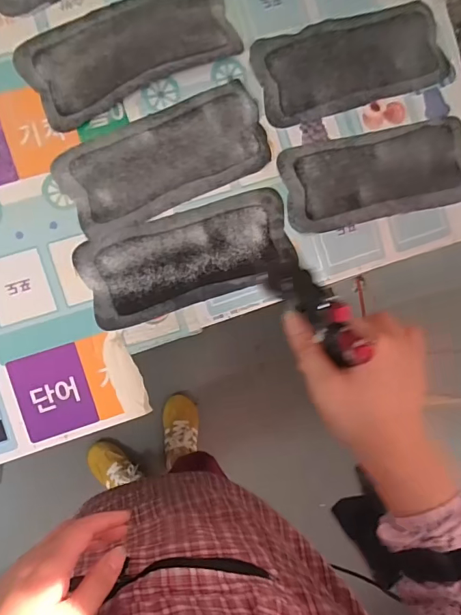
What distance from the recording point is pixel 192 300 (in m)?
0.48

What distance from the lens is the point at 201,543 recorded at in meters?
0.37

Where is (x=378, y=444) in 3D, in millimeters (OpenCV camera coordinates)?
(100, 94, 305)

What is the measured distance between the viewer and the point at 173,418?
1156 millimetres

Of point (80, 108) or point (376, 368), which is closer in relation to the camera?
point (376, 368)

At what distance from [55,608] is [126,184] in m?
0.39

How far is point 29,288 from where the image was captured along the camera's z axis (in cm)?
44.6

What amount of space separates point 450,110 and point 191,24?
30.5 cm

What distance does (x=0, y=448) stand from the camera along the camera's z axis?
416mm

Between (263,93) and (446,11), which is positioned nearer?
(263,93)

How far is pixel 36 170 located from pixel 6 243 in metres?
0.08

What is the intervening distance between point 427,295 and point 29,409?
0.81m

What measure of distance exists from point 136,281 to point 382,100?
0.34 m

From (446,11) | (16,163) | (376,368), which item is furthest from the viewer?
(446,11)

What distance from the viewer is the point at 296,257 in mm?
506

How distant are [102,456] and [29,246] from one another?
79.6cm

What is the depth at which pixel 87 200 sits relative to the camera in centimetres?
46.4

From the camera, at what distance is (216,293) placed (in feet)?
1.60

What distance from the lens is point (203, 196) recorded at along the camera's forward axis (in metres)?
0.49

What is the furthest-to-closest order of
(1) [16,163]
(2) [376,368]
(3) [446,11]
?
(3) [446,11] → (1) [16,163] → (2) [376,368]

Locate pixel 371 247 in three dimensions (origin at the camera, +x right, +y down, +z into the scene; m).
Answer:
(0.156, -0.064, 0.536)

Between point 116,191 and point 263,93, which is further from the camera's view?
point 263,93

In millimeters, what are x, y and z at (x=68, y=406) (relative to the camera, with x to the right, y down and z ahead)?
(-169, 103, 438)
